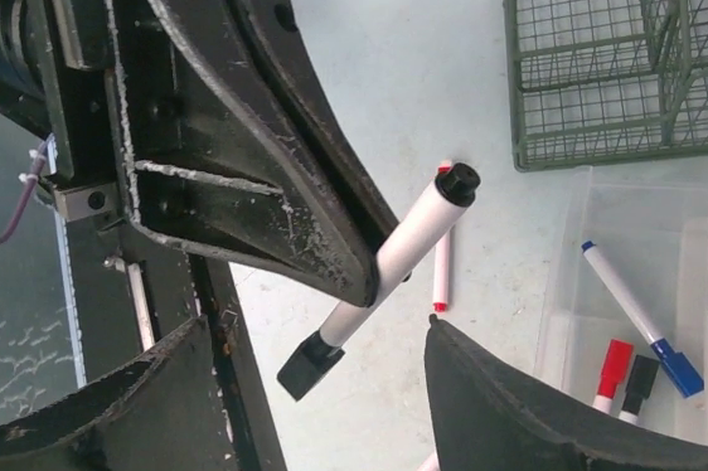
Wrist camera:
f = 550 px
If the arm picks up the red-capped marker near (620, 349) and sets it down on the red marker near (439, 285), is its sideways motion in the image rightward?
no
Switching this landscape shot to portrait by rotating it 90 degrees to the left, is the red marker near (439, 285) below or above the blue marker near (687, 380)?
below
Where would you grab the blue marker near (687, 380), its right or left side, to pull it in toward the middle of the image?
left
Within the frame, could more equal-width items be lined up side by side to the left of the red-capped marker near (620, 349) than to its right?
yes
